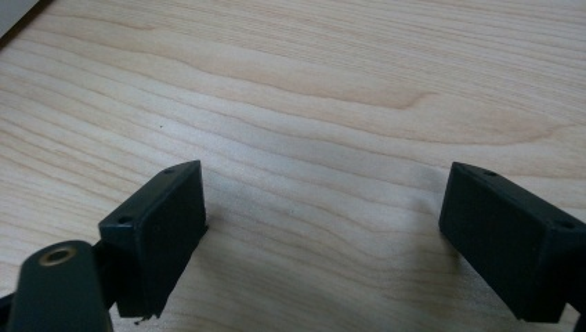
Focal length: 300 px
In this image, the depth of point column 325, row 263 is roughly 9.5 centimetres.
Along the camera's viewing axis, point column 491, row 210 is 7.0 centimetres out.
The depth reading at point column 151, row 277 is 6.2 centimetres.
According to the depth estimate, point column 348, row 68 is 13.3 centimetres from the camera.
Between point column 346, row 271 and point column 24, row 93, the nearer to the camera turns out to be point column 346, row 271.
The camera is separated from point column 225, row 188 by 10.7 centimetres.
